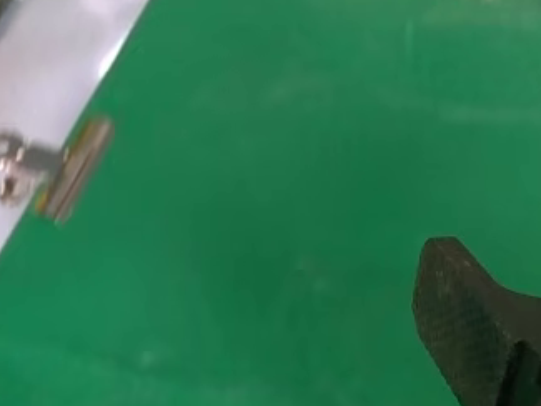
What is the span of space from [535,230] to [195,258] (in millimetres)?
152

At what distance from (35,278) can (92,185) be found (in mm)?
62

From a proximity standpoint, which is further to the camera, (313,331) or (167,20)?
(167,20)

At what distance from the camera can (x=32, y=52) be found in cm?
65.3

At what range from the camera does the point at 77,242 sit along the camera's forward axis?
0.337m

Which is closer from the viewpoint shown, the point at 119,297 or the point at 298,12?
the point at 119,297

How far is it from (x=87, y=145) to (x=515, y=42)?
25.2cm

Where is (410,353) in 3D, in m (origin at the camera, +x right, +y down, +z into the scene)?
(0.053, 0.060, 0.302)

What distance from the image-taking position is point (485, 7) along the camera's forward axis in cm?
47.3

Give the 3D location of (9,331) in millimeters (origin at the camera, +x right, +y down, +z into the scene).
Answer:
(-115, 57, 302)

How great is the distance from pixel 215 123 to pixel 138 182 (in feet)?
0.193

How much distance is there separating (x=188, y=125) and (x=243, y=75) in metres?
0.053

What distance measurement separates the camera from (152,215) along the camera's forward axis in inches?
13.83

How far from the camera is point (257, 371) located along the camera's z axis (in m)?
0.294

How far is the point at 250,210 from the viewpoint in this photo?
0.355 metres

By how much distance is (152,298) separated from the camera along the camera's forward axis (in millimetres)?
317

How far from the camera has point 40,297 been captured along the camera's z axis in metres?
0.316

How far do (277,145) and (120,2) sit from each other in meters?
0.397

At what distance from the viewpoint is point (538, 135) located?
393mm

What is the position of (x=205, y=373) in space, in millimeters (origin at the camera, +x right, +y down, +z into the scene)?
(-27, 69, 293)

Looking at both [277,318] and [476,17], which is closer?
[277,318]
